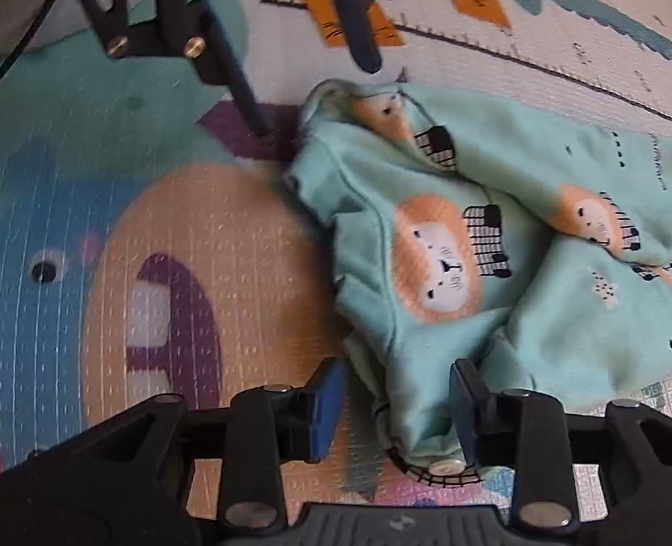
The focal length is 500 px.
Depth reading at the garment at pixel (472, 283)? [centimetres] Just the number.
22.9
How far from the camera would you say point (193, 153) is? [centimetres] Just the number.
21.6
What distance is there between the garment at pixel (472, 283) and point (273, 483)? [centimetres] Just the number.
18.0
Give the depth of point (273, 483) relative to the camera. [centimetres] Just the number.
6.7
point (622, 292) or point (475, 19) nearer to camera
point (622, 292)
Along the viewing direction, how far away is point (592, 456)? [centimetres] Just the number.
8.1
